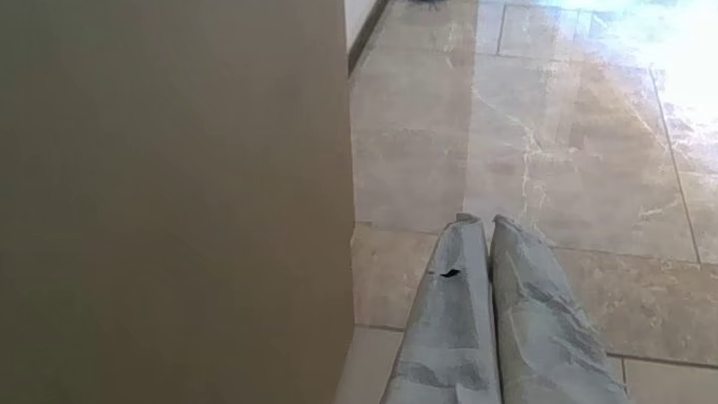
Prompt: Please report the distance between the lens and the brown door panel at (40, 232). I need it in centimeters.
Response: 31.3 centimeters

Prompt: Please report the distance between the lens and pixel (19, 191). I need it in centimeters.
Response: 29.8 centimeters

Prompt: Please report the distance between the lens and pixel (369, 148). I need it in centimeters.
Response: 150.2 centimeters

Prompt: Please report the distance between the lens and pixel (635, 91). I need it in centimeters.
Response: 170.4 centimeters

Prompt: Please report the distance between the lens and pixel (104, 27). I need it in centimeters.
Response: 35.2 centimeters

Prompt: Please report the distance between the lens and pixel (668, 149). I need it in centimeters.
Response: 147.7 centimeters

